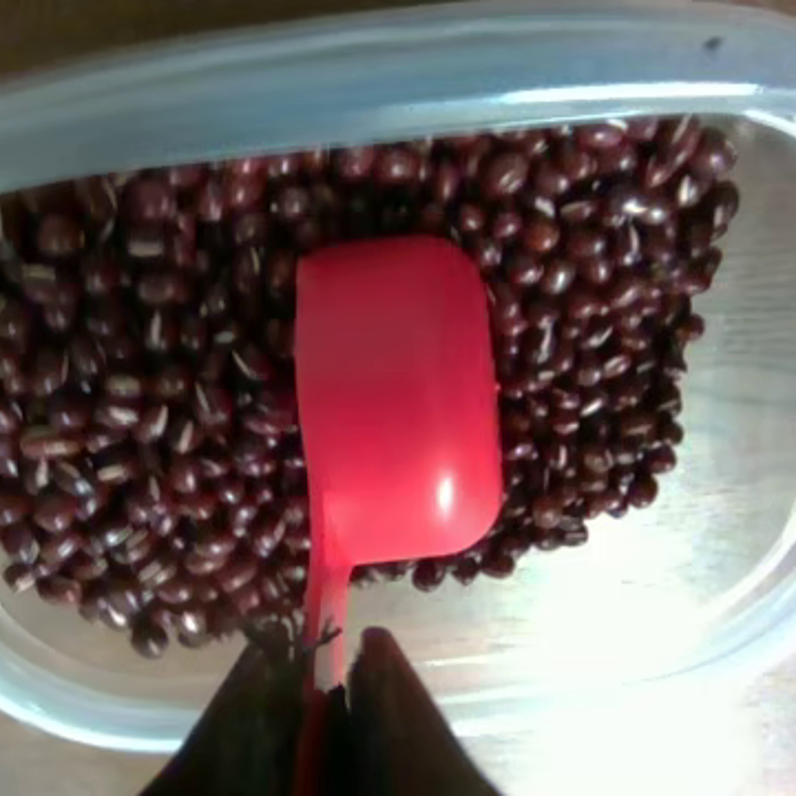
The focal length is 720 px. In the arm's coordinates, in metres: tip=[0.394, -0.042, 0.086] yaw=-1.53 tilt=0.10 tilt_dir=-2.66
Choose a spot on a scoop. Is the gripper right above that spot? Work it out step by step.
Scoop: pixel (394, 372)
Where the gripper would land: (325, 545)
Offset right in the image: about 0.010 m
Offset up in the image: about 0.027 m
Image right, in the arm's axes = (cos(yaw), sin(yaw)) = (cos(-1.53), sin(-1.53)) = (0.041, -0.999)
Image up, in the arm's axes = (-sin(yaw), cos(yaw)) = (0.999, 0.041)
Move = offset right * image right + offset up * image up = 0.010 * (0.041, -0.999) + 0.027 * (0.999, 0.041) = (0.027, -0.009) m
New position = tip + move = (0.394, -0.042) + (0.027, -0.009) = (0.421, -0.051) m
Length of the move = sqrt(0.027^2 + (-0.009)^2) = 0.028 m
Lined up (within 0.02 m)? 0.028 >= 0.02, so no
